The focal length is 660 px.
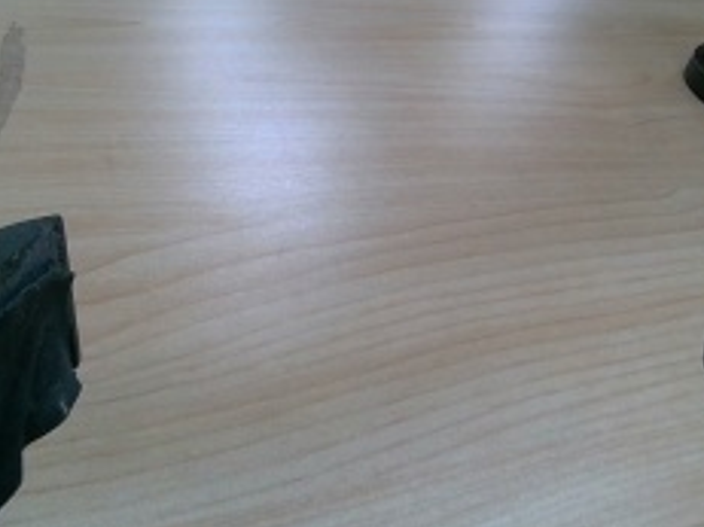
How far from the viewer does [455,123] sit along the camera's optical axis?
10.56 inches

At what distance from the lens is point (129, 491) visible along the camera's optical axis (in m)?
0.13

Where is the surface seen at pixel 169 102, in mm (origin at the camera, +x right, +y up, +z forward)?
(-69, 61, 243)

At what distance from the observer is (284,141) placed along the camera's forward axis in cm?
23.5

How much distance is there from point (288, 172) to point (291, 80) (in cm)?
6.8

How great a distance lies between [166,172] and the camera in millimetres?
210

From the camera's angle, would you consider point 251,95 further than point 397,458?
Yes

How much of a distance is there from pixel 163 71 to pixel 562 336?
7.11 inches

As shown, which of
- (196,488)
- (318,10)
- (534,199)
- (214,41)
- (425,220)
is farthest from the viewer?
(318,10)

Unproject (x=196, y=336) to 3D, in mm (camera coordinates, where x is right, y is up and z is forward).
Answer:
(-38, -18, 162)

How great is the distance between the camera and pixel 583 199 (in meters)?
0.24

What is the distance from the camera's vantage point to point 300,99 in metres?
0.26

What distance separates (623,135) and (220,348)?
0.21m

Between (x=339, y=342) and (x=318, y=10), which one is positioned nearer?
(x=339, y=342)

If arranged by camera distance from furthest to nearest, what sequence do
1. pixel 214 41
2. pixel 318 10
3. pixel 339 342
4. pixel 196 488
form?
pixel 318 10
pixel 214 41
pixel 339 342
pixel 196 488

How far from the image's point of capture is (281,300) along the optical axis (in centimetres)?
17.7

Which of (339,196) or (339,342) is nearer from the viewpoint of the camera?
(339,342)

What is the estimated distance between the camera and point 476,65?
31.6 centimetres

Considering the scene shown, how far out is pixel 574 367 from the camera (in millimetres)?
178

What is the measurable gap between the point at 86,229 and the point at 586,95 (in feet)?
0.77

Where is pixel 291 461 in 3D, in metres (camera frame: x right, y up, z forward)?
(-0.013, -0.042, 0.142)

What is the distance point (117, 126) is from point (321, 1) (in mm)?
165

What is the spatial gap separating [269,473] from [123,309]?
0.06 meters
